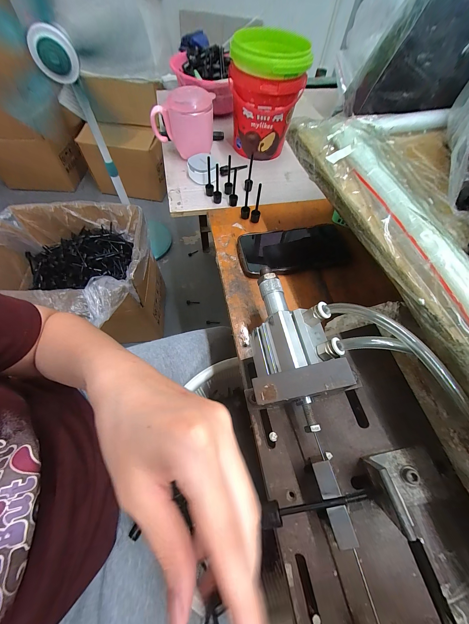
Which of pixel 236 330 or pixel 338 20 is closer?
pixel 236 330

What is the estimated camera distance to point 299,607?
0.539 ft

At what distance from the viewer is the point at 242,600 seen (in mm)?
91

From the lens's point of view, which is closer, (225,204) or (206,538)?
(206,538)

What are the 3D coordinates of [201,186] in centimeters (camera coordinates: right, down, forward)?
(-6.1, -23.3, 41.7)

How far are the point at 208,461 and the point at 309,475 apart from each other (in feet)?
0.46

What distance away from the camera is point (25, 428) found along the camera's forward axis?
187 mm

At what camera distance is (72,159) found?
1311 mm

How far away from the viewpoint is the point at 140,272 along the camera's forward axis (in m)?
0.64

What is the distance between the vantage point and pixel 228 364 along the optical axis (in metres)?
0.45

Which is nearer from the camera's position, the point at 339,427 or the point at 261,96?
the point at 339,427

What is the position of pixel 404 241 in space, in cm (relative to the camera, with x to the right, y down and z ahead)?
(13.2, -5.5, 17.5)

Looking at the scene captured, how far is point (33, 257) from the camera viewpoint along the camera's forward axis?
2.598 feet

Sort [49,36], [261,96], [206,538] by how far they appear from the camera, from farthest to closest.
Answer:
1. [49,36]
2. [261,96]
3. [206,538]

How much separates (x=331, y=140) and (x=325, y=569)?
15.21 inches

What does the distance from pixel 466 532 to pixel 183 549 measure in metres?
0.20

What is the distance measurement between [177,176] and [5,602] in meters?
0.54

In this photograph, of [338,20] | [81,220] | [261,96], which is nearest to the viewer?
[261,96]

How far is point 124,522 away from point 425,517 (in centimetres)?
35.9

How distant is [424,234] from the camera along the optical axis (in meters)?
0.17

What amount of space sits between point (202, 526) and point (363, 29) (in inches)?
30.73

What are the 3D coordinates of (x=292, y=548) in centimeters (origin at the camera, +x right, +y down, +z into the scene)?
(4.6, 18.7, 17.8)

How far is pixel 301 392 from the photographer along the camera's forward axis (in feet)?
0.52
